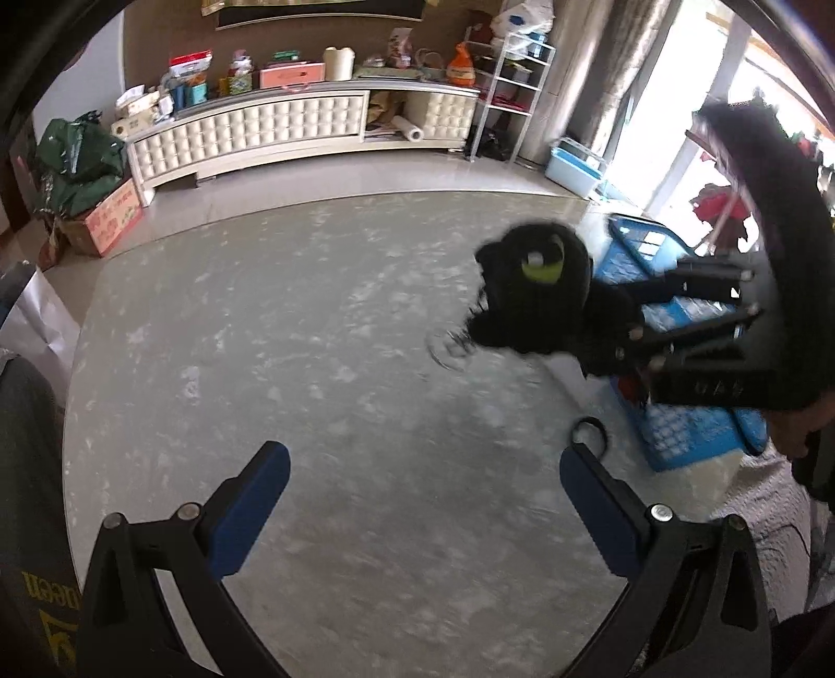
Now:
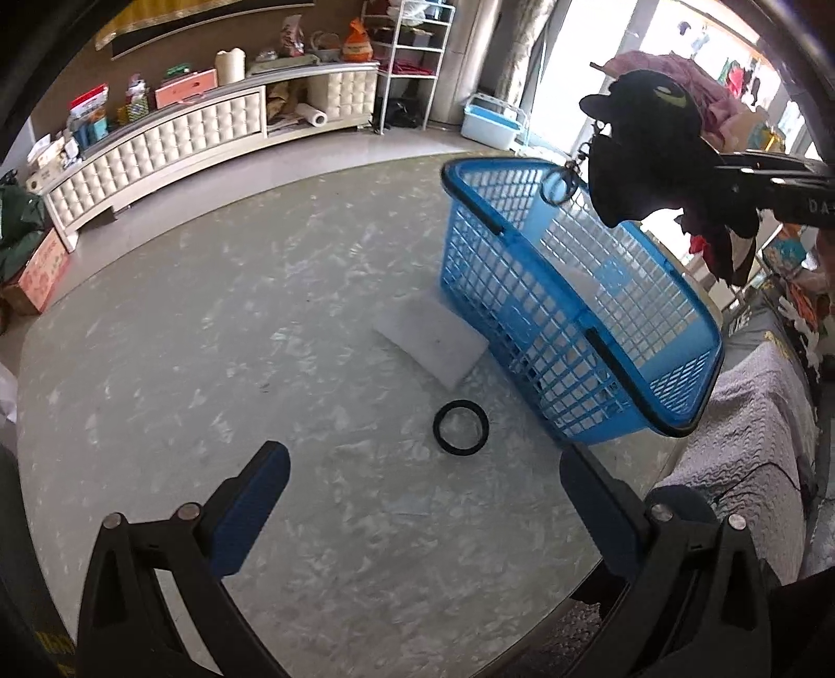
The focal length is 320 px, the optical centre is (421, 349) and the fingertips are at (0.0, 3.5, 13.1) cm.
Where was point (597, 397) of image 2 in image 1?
[685, 423]
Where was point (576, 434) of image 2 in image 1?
[669, 458]
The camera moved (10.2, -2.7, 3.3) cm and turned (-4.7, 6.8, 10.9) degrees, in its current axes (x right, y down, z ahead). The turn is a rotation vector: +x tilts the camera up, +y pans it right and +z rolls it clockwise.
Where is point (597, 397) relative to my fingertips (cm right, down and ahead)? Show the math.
Match in image 1: (685, 423)
Lens distortion: too large to triangulate
Depth: about 19.3 cm
Right of the camera: about 12.0 cm
Down from the camera: about 3.3 cm
From the fingertips = (right, down, depth) - fingertips = (12.0, 3.3, 19.3) - (0.0, 3.5, 13.1) = (12.0, -0.2, 6.2) cm
Would closing now pinch that exact spot? no
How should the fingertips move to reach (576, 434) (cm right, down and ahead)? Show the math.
Match in image 1: (669, 458)
Lens distortion: too large to triangulate
Depth: about 23.5 cm
Right of the camera: about 12.8 cm
Down from the camera: about 7.0 cm
From the fingertips = (right, down, depth) - fingertips = (12.8, 7.0, 23.5) - (0.0, 3.5, 13.1) = (12.8, 3.5, 10.4) cm
Would closing now pinch that exact spot? no
